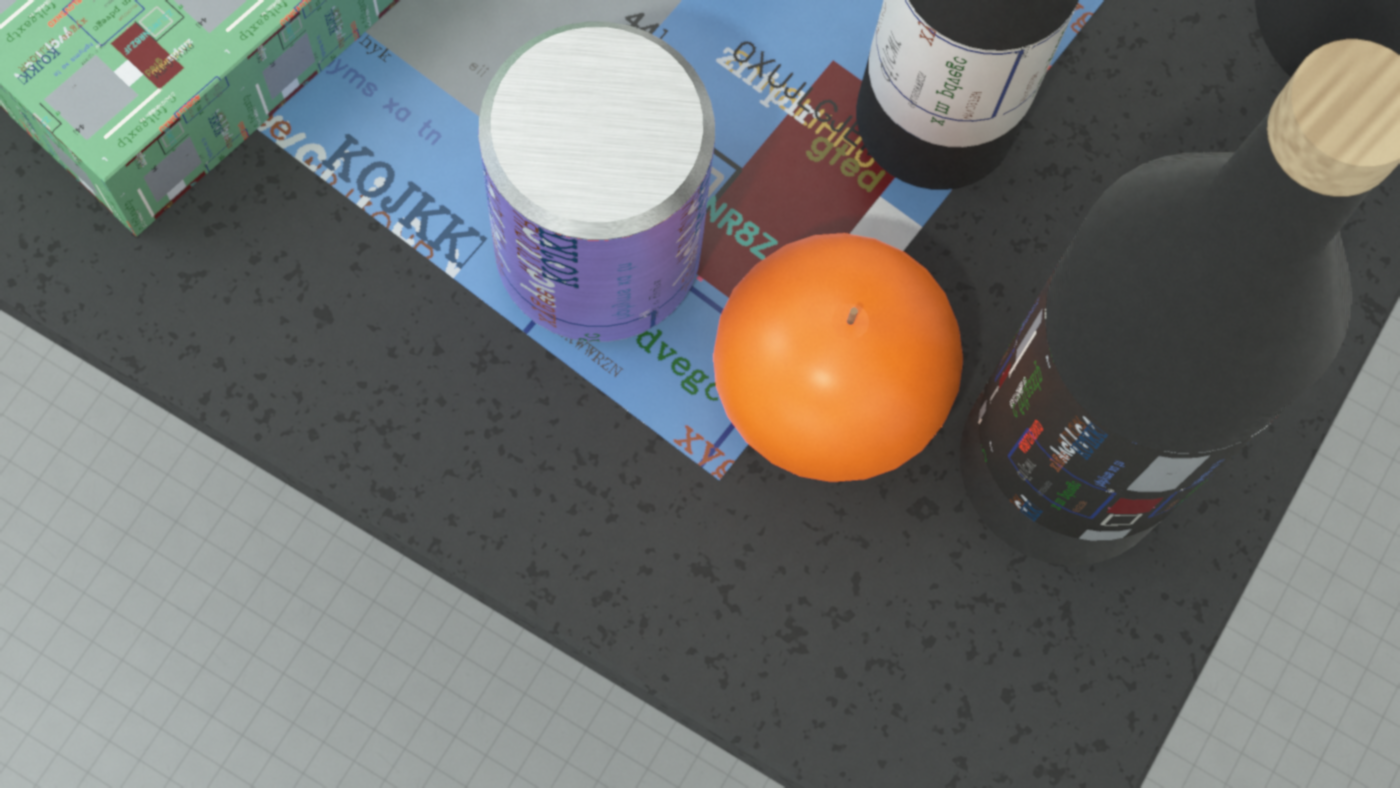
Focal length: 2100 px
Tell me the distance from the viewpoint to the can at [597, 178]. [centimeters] 64.7 cm
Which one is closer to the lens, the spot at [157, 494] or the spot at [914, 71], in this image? the spot at [914, 71]
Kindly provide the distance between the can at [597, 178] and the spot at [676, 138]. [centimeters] 2.8 cm
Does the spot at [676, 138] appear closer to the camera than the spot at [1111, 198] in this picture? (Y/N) N
